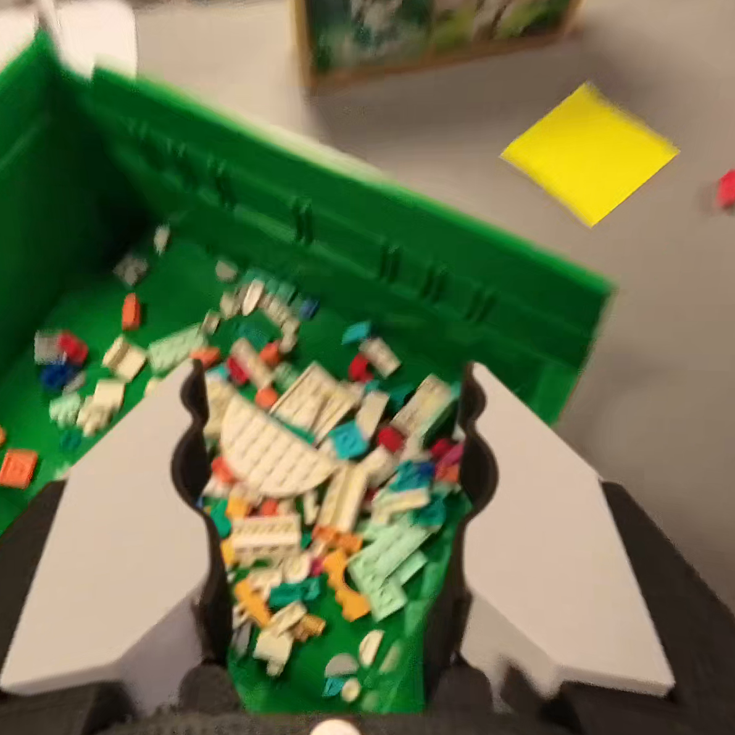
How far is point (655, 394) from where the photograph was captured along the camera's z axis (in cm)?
28.6

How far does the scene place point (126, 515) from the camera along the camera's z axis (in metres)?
0.08

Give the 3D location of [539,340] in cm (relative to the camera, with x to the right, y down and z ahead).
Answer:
(7.6, -0.9, 23.2)

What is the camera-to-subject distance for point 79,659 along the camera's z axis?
5.7 cm

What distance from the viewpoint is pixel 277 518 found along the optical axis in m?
0.24

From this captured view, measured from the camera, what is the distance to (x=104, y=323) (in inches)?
11.55

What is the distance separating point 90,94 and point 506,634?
293 millimetres

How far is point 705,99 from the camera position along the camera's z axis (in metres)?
0.37

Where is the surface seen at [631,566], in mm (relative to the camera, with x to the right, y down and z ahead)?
(39, 31, 75)

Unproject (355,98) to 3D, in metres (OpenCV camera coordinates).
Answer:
(-0.011, -0.182, 0.366)

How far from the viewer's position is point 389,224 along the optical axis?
220 millimetres

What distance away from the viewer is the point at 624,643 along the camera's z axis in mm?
63

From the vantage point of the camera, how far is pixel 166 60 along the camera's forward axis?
37.7 centimetres

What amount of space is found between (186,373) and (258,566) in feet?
0.52

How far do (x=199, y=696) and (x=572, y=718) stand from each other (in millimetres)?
44
